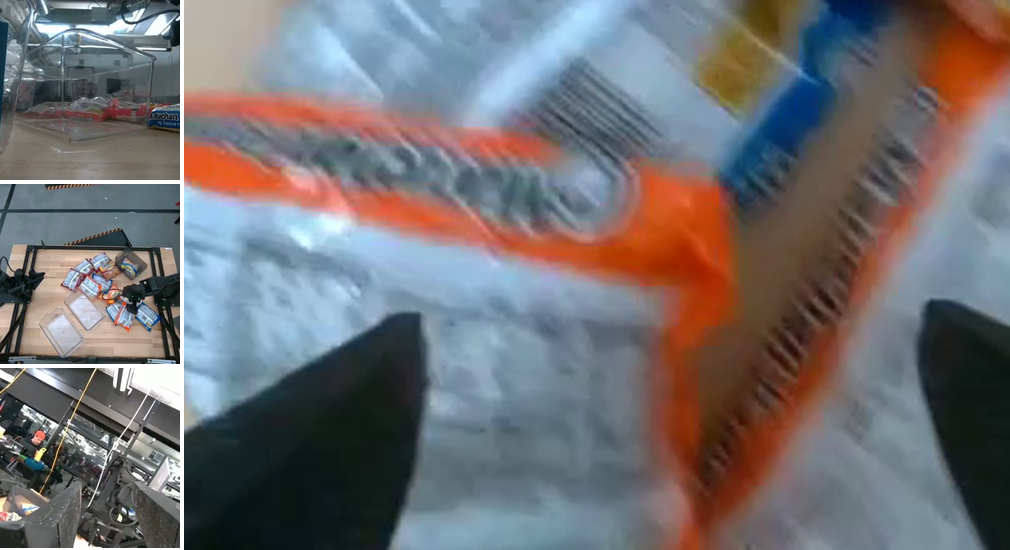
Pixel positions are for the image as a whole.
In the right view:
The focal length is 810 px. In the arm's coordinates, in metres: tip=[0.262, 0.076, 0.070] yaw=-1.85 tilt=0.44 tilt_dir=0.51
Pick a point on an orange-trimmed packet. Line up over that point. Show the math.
Orange-trimmed packet: pixel (530, 357)
Spot straight below the gripper: (755, 286)
Gap right in the picture ≈ -0.030 m
Gap up in the picture ≈ -0.008 m
Picture right, in the arm's axes = (cos(yaw), sin(yaw)) = (cos(-1.85), sin(-1.85)) = (-0.276, -0.961)
Picture up, in the arm's axes = (-sin(yaw), cos(yaw)) = (0.961, -0.276)
Move = gap right * picture right + gap up * picture up = -0.030 * (-0.276, -0.961) + (-0.008) * (0.961, -0.276) = (0.001, 0.031) m
Target = tip + move = (0.262, 0.076) + (0.001, 0.031) = (0.263, 0.107) m
Length of the move = sqrt(0.001^2 + 0.031^2) = 0.031 m
Lined up to begin with (within 0.02 m)? 0.031 >= 0.02, so no
